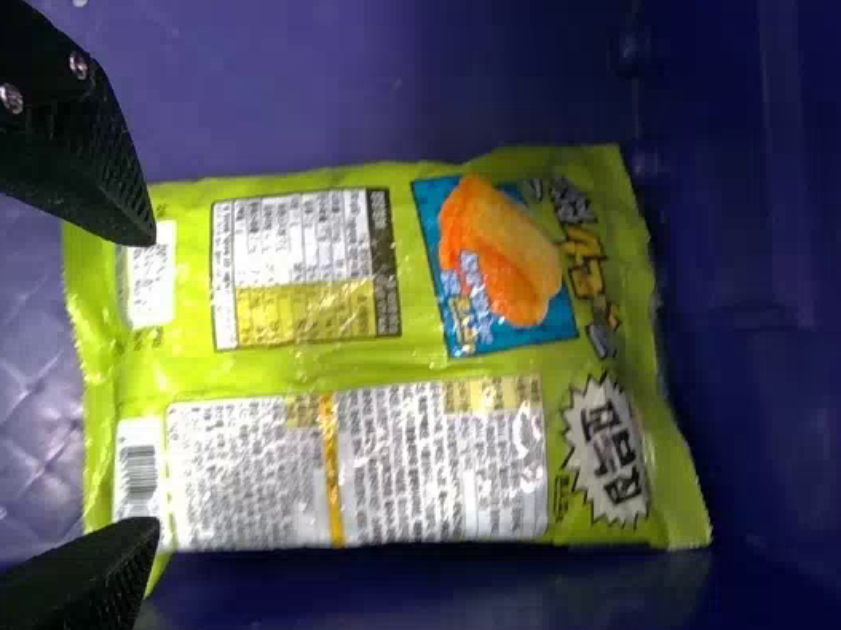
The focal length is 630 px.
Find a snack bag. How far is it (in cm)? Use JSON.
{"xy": [407, 359], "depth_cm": 21.8}
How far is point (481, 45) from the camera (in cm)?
26.6
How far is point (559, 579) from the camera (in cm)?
20.7
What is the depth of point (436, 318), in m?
0.219
